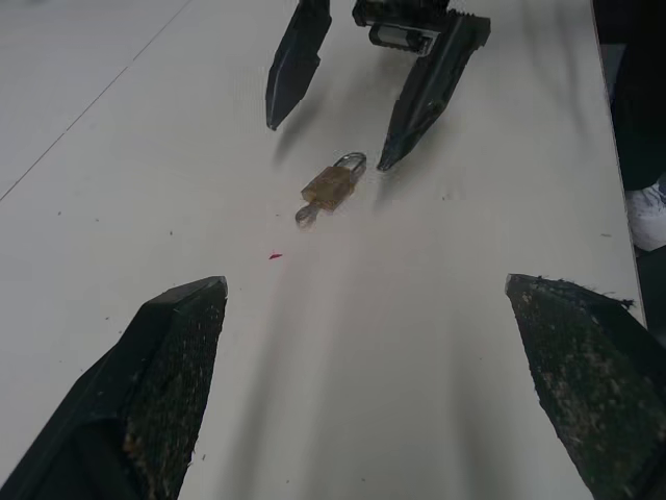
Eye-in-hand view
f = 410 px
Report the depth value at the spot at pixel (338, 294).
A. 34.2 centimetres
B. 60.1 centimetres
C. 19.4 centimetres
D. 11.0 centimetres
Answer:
C.
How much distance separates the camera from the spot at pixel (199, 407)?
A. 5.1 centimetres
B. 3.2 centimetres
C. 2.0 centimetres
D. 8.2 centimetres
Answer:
D.
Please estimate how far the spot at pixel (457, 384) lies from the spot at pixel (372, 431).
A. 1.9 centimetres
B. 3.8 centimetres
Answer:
B.
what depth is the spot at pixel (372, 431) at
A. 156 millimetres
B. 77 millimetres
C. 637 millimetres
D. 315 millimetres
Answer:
A.
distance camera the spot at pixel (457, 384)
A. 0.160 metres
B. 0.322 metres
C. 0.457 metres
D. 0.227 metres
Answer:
A.
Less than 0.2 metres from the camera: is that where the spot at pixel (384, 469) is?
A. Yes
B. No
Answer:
A.
